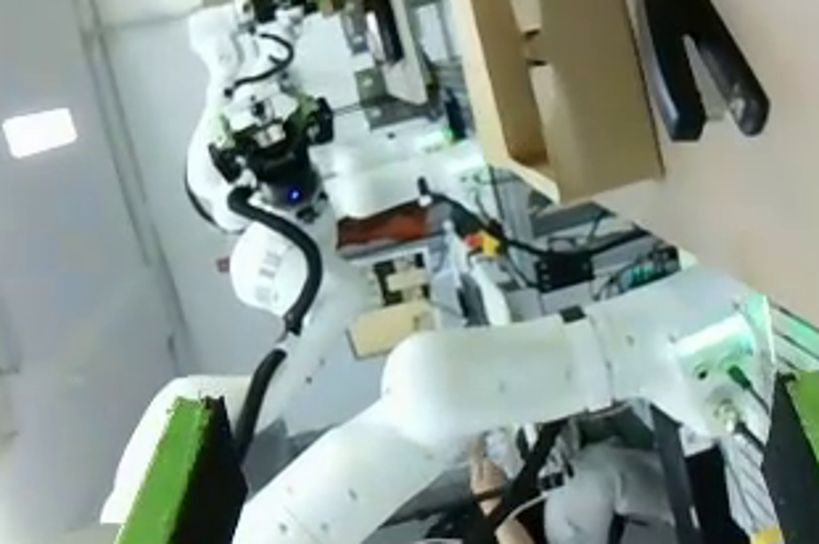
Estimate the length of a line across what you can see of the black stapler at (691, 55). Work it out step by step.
Real span ≈ 5.5 cm
Edge pixels: (646, 78), (729, 37)
Span in pixels = √((729 − 646)² + (78 − 37)²) = 93 px
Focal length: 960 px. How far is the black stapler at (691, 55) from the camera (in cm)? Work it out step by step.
Distance from the camera = focal length × real span / span in pixels = 960 × 5.5 / 93 = 56.8 cm
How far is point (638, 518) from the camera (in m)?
2.801
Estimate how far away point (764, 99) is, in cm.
51.0
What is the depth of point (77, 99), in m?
5.185
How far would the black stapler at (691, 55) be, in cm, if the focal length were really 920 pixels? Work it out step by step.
Distance from the camera = focal length × real span / span in pixels = 920 × 5.5 / 93 = 54.4 cm
